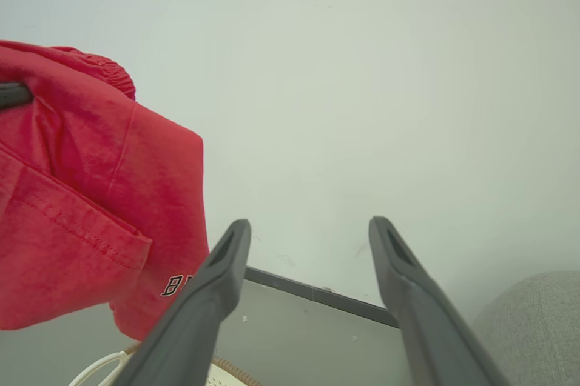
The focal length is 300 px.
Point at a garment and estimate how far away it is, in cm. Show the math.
Pixel: (87, 164)
Opposite edges: (79, 51), (93, 304)
Size in the image = sqrt((93 - 79)**2 + (304 - 51)**2) = 253 px
Real size ~ 15.5 cm
Depth = focal length * real size / size in the image = 300 * 15.5 / 253 = 18.4 cm
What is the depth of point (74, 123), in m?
0.167
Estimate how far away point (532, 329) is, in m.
0.289
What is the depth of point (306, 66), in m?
0.445
